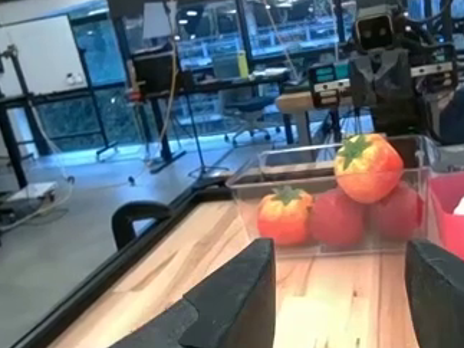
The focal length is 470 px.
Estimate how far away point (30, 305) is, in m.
2.40
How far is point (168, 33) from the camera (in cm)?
442.5
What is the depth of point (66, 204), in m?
4.07
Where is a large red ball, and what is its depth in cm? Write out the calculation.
Pixel: (339, 214)
Edge pixels: (311, 218), (364, 218)
Size in the image = 364 - 311 = 53 px
Actual size: about 6.0 cm
Depth = focal length * actual size / size in the image = 470 * 6.0 / 53 = 53.2 cm
